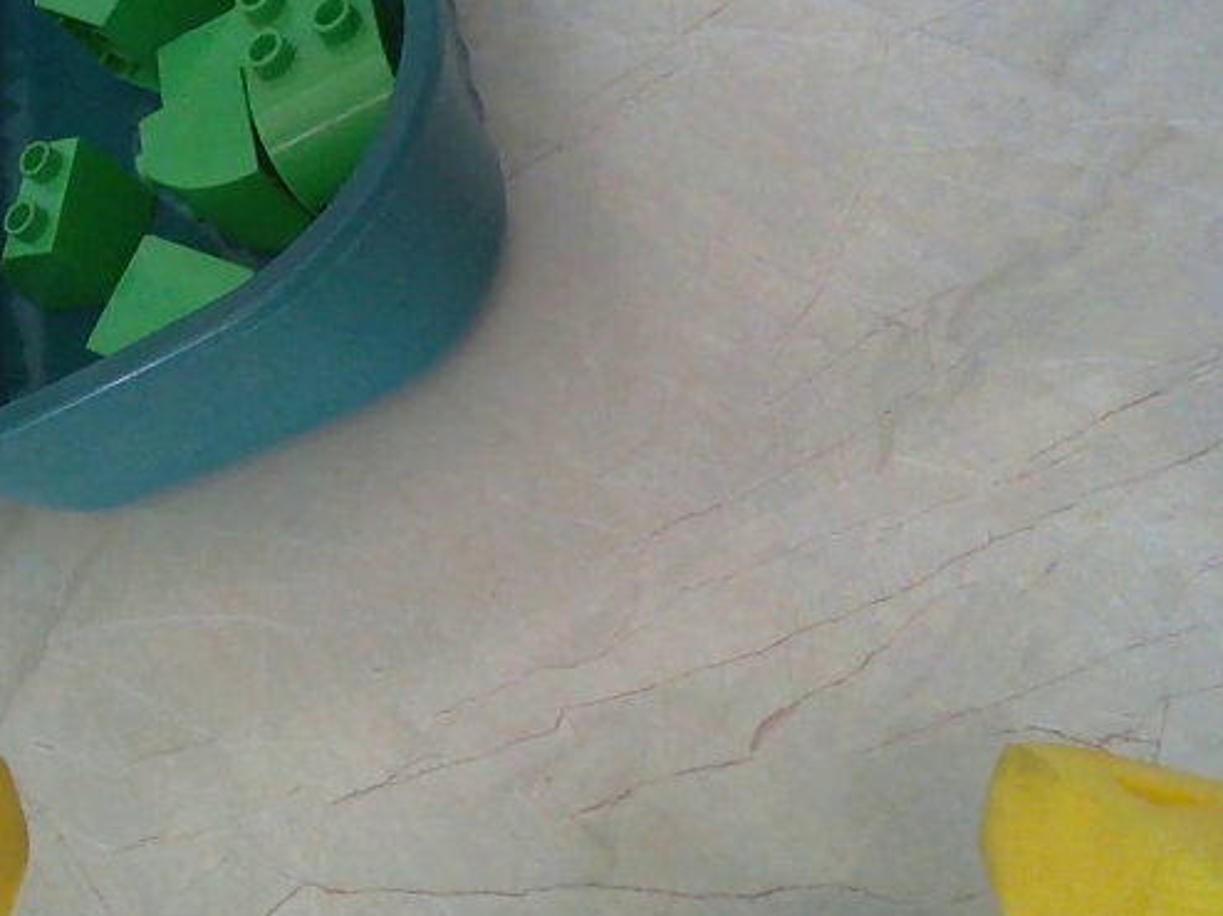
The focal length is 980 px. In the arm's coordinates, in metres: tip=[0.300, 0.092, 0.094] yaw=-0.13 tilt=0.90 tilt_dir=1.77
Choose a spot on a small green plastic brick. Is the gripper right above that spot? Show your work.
Small green plastic brick: at (80, 214)
Where the gripper would land: (686, 807)
Gap right in the picture ~ -0.130 m
Gap up in the picture ~ 0.135 m
Picture right, in the arm's axes = (cos(yaw), sin(yaw)) = (cos(-0.13), sin(-0.13)) = (0.992, -0.130)
Picture up, in the arm's axes = (-sin(yaw), cos(yaw)) = (0.130, 0.992)
Move = gap right * picture right + gap up * picture up = -0.130 * (0.992, -0.130) + 0.135 * (0.130, 0.992) = (-0.111, 0.151) m
New position = tip + move = (0.300, 0.092) + (-0.111, 0.151) = (0.189, 0.243) m
Length of the move = sqrt((-0.111)**2 + 0.151**2) = 0.187 m
Lined up (within 0.02 m)? 0.187 >= 0.02, so no
